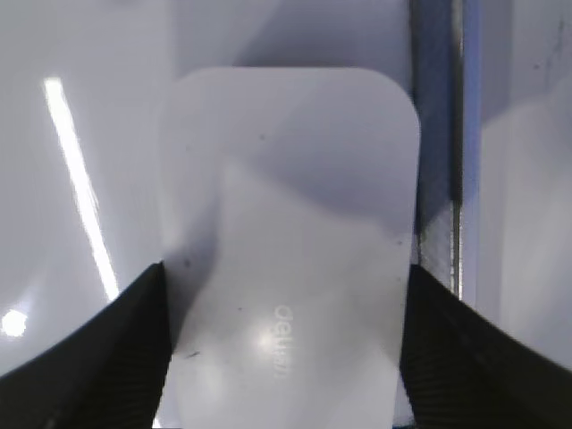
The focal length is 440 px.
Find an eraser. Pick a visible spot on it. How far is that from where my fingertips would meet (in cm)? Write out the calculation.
Where the fingertips would meet: pixel (283, 290), depth ≈ 12.1 cm
Eraser: pixel (291, 232), depth ≈ 10.4 cm
Forward = object depth - fingertip depth = 10.4 - 12.1 = -1.7 cm
Right of the fingertips ≈ 0.2 cm
Down from the fingertips ≈ -1.7 cm
Total distance = √(forward² + right² + down²) = √((-1.7)² + 0.2² + (-1.7)²) = 2.4 cm
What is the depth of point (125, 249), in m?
0.173
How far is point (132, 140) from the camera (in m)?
0.155
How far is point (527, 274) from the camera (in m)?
0.159
